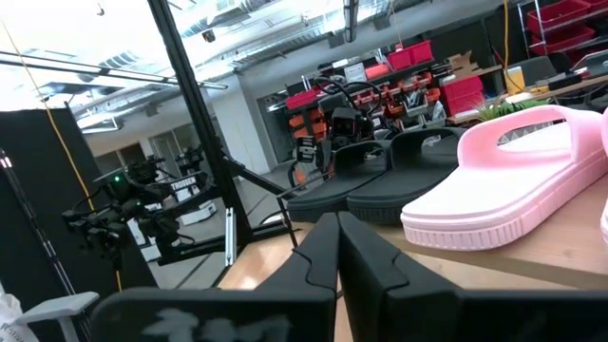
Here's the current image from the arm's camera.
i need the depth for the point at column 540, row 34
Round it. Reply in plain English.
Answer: 13 ft from the camera.
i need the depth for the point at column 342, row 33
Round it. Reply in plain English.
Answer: 15 ft from the camera.
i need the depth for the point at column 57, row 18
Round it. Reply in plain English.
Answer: 10 ft from the camera.
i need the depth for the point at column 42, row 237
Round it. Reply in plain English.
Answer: 6 ft from the camera.
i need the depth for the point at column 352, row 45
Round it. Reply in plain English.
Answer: 15 ft from the camera.
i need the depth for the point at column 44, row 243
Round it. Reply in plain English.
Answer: 6 ft from the camera.
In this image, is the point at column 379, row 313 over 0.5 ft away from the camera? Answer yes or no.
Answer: no
